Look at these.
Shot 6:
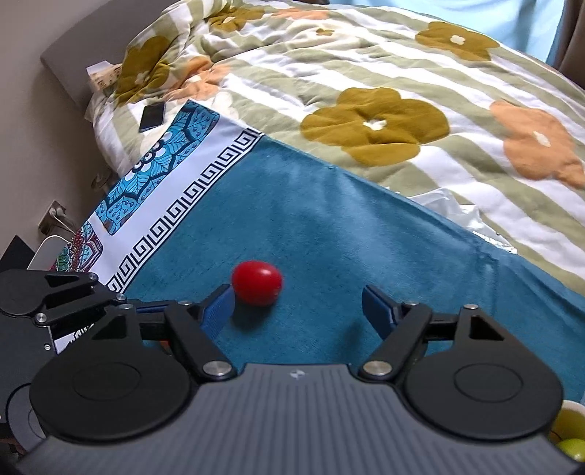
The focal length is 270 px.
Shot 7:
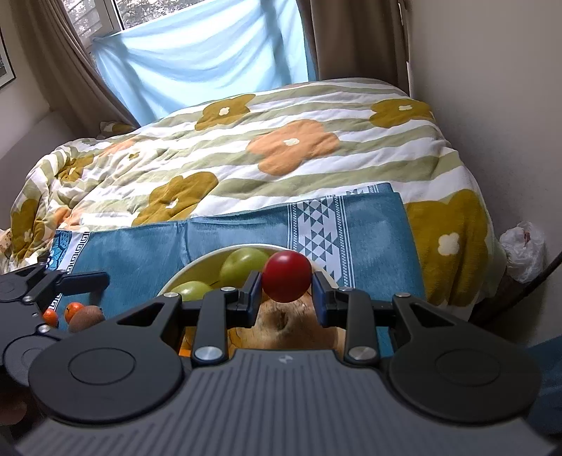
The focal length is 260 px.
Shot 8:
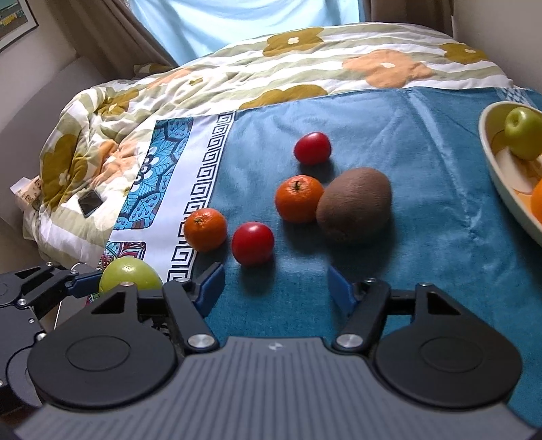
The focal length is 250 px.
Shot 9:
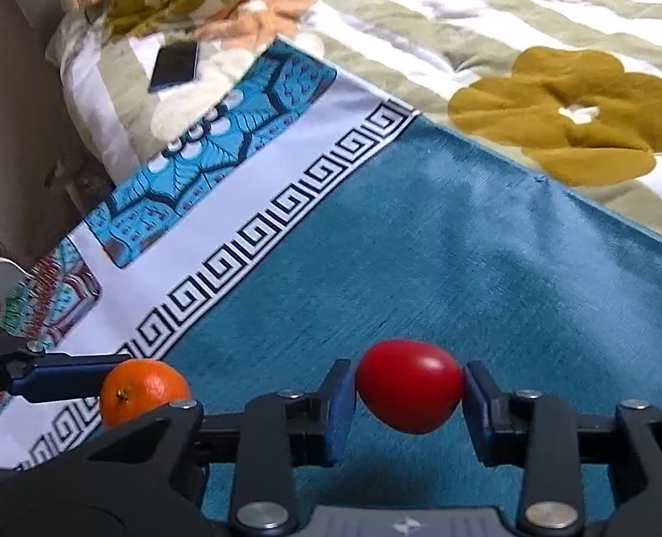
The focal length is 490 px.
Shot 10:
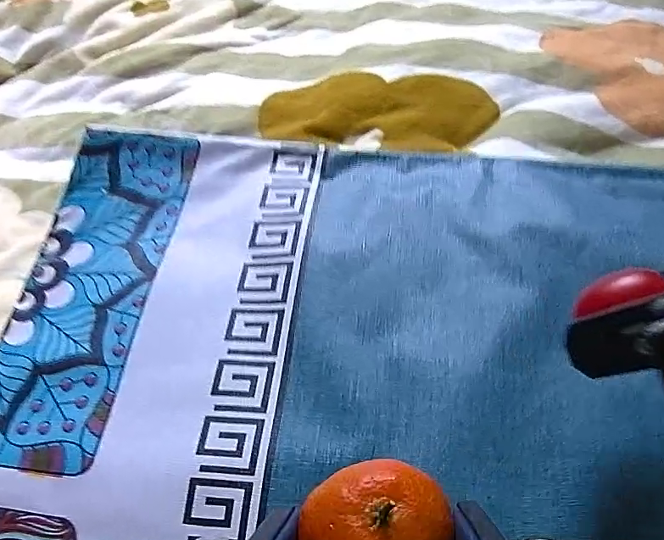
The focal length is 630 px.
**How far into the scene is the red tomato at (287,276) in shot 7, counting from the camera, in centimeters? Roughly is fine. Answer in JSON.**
{"estimate_cm": 13}

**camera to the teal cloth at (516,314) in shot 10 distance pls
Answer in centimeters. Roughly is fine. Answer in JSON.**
{"estimate_cm": 24}

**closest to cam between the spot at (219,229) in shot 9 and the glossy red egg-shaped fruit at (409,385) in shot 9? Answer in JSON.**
{"estimate": "glossy red egg-shaped fruit at (409,385) in shot 9"}

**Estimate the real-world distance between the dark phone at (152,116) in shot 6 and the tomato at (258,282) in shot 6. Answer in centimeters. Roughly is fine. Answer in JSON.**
{"estimate_cm": 76}

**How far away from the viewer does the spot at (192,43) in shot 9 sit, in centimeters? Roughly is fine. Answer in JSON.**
{"estimate_cm": 79}

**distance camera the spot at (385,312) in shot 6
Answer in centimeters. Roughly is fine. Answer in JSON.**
{"estimate_cm": 11}

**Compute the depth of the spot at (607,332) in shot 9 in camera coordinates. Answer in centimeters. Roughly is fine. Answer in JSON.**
{"estimate_cm": 18}

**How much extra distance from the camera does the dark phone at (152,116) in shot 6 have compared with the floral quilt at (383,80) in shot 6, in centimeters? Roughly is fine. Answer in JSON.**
{"estimate_cm": 13}

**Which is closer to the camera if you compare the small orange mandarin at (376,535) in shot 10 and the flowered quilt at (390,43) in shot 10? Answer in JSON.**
{"estimate": "small orange mandarin"}

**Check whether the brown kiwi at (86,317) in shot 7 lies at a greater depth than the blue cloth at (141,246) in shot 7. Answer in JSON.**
{"estimate": false}

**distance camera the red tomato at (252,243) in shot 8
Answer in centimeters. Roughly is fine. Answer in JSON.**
{"estimate_cm": 18}

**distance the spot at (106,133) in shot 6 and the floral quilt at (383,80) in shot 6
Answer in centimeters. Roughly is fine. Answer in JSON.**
{"estimate_cm": 84}

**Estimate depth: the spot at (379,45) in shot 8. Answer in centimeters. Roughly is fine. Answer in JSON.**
{"estimate_cm": 74}

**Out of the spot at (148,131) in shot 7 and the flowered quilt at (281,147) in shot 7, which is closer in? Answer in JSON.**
{"estimate": "flowered quilt at (281,147) in shot 7"}

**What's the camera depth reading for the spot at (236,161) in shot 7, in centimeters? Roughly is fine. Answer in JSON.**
{"estimate_cm": 78}

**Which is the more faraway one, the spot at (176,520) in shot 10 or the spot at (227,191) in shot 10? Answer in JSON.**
{"estimate": "spot at (227,191) in shot 10"}

